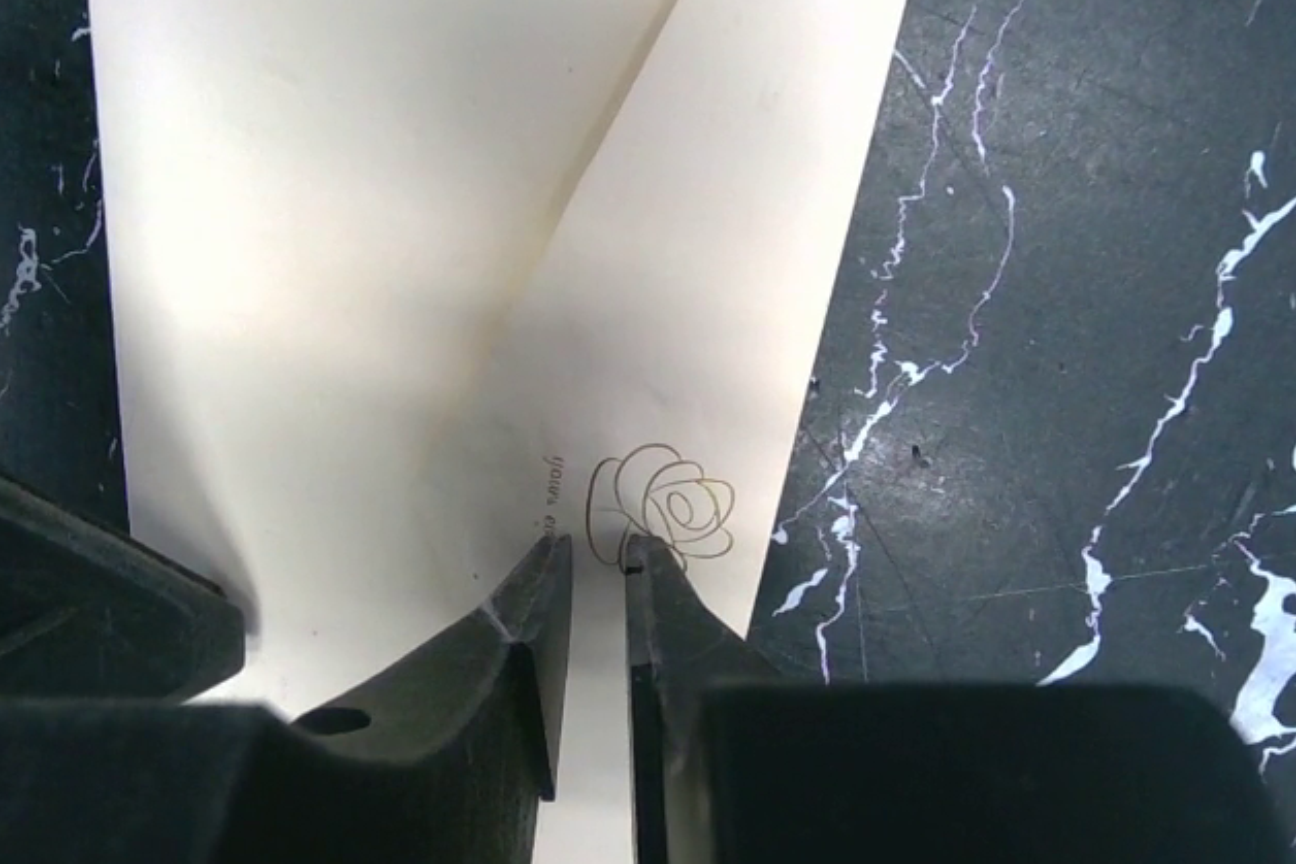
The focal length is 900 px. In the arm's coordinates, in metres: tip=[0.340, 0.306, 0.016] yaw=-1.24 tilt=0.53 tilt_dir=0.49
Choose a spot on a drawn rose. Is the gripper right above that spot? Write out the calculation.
Drawn rose: at (655, 497)
Going straight down, the gripper lands at: (597, 545)
Offset right in the picture ~ 0.011 m
Offset up in the picture ~ 0.009 m
Picture right, in the arm's axes = (cos(yaw), sin(yaw)) = (cos(-1.24), sin(-1.24)) = (0.325, -0.946)
Picture up, in the arm's axes = (-sin(yaw), cos(yaw)) = (0.946, 0.325)
Move = offset right * picture right + offset up * picture up = 0.011 * (0.325, -0.946) + 0.009 * (0.946, 0.325) = (0.012, -0.007) m
New position = tip + move = (0.340, 0.306) + (0.012, -0.007) = (0.352, 0.299) m
Length of the move = sqrt(0.012**2 + (-0.007)**2) = 0.014 m
Lined up (within 0.02 m)? 0.014 < 0.02, so yes
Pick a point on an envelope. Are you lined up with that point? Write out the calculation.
Envelope: at (483, 163)
Going straight down, the gripper lands at: (597, 545)
Offset right in the picture ~ -0.015 m
Offset up in the picture ~ 0.062 m
Picture right, in the arm's axes = (cos(yaw), sin(yaw)) = (cos(-1.24), sin(-1.24)) = (0.325, -0.946)
Picture up, in the arm's axes = (-sin(yaw), cos(yaw)) = (0.946, 0.325)
Move = offset right * picture right + offset up * picture up = -0.015 * (0.325, -0.946) + 0.062 * (0.946, 0.325) = (0.054, 0.034) m
New position = tip + move = (0.340, 0.306) + (0.054, 0.034) = (0.394, 0.340) m
Length of the move = sqrt(0.054**2 + 0.034**2) = 0.064 m
Lined up (within 0.02 m)? 0.064 >= 0.02, so no
